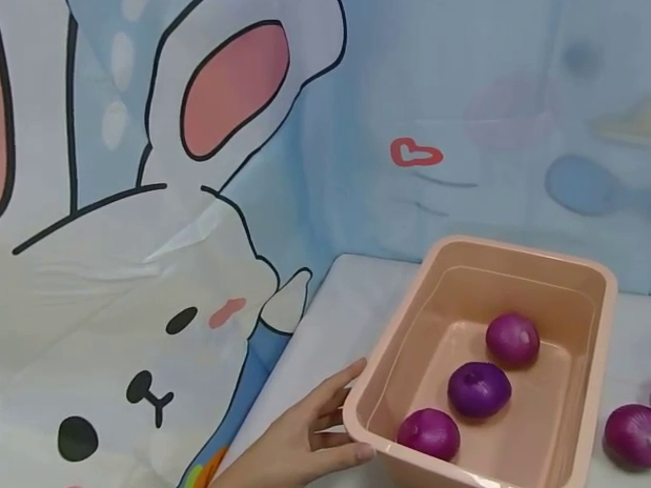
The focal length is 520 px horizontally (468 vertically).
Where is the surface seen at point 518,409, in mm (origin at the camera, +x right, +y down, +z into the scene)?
(250, 238, 649)

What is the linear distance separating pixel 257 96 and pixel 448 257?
12.60 inches

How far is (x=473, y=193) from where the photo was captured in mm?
701

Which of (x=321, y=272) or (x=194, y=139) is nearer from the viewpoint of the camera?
(x=194, y=139)

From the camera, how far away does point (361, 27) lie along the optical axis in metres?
0.56

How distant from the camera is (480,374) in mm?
626

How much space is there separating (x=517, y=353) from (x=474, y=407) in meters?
0.10

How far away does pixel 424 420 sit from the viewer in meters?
0.61

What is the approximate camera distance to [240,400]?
2.306 feet

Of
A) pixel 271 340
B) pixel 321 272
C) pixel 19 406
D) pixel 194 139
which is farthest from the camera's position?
pixel 321 272

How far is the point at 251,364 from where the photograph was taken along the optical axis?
725 millimetres

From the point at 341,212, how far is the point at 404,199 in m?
0.12

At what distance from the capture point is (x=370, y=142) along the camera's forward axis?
68.6 cm

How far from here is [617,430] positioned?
1.856ft

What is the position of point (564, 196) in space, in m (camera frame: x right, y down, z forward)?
(0.316, -0.069, 0.649)

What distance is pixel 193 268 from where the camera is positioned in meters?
0.56

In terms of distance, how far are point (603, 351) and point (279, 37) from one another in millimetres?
512

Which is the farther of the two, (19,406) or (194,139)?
(194,139)

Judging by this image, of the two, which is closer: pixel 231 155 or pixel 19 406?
pixel 19 406

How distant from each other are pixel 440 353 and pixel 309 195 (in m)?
0.32

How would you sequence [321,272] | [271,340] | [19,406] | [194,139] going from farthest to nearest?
[321,272]
[271,340]
[194,139]
[19,406]

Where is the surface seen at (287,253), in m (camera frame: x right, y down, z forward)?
(-0.053, 0.015, 0.743)

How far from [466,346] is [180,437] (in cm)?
39.4
